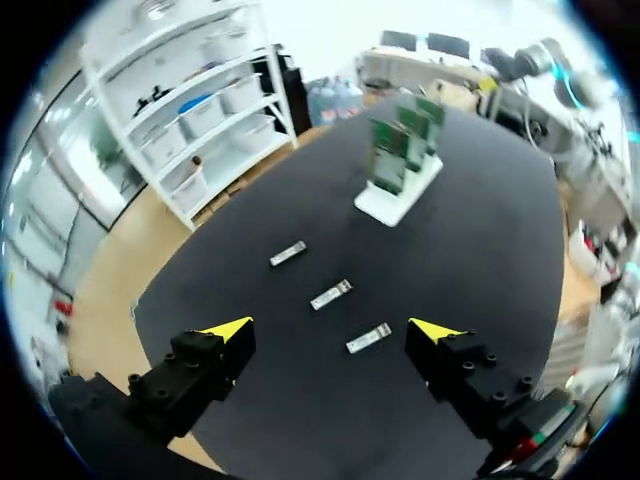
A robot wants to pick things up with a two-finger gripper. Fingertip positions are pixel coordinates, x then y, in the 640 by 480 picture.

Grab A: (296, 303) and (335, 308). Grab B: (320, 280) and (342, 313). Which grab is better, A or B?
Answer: B

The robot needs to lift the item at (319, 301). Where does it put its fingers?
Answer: [[325, 286], [339, 306]]

